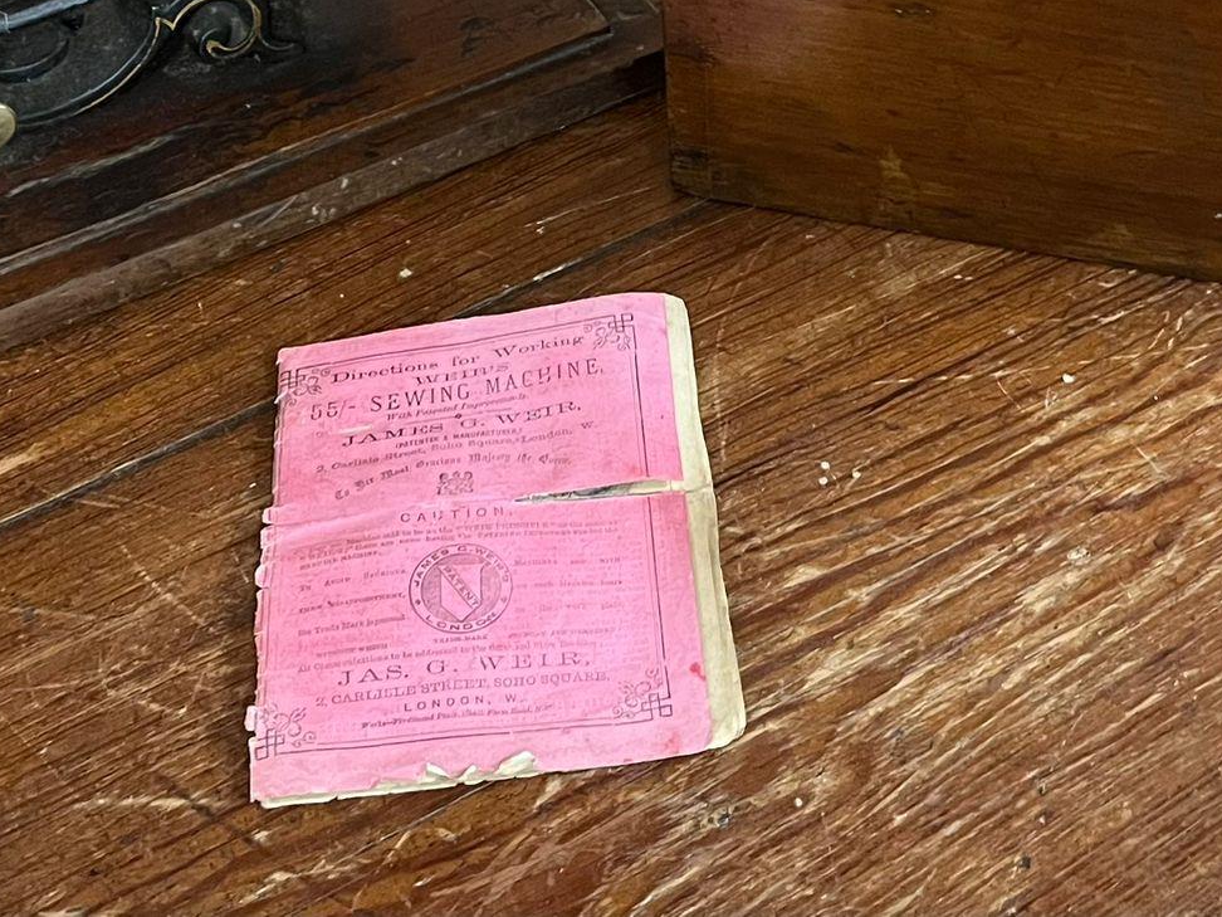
What is the depth value of the pink instruction booklet in inches? A rough figure will do. Around 29in.
